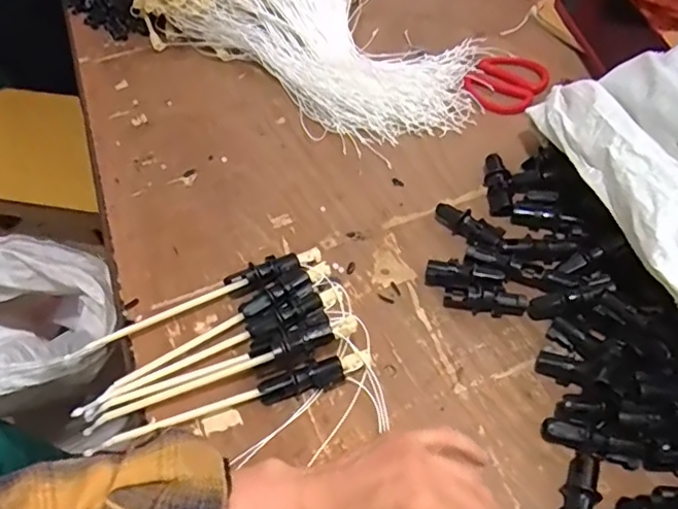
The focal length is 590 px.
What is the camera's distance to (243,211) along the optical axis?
23.00 inches

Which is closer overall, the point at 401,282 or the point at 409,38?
the point at 401,282

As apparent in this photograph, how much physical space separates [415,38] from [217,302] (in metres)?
0.440

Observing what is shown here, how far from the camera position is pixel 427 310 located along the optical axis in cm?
51.1

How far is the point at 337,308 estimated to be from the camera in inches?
19.81

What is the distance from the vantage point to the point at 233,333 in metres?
0.492

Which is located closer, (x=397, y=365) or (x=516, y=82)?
(x=397, y=365)

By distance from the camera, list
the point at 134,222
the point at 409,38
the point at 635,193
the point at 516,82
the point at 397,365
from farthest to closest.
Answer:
the point at 409,38 → the point at 516,82 → the point at 134,222 → the point at 397,365 → the point at 635,193

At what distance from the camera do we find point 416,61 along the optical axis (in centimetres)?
67.8

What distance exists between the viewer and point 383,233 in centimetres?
56.5

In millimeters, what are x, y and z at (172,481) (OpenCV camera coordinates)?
(-86, 117, 304)

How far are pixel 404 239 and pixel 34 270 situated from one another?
432mm

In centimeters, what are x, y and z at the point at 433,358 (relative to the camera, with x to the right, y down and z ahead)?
(7.7, 8.5, 48.4)

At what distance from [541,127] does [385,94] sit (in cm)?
17.7

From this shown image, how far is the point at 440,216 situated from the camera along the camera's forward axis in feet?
1.825

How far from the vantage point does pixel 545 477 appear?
1.386 ft

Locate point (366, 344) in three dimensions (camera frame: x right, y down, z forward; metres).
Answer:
(0.023, 0.075, 0.490)

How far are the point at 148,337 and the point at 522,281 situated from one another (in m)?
0.326

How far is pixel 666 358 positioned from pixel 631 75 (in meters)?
0.251

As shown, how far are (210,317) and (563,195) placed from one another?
1.107 feet

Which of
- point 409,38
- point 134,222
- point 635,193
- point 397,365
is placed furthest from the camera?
point 409,38

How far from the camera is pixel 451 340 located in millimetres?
493

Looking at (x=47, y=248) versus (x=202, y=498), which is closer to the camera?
(x=202, y=498)
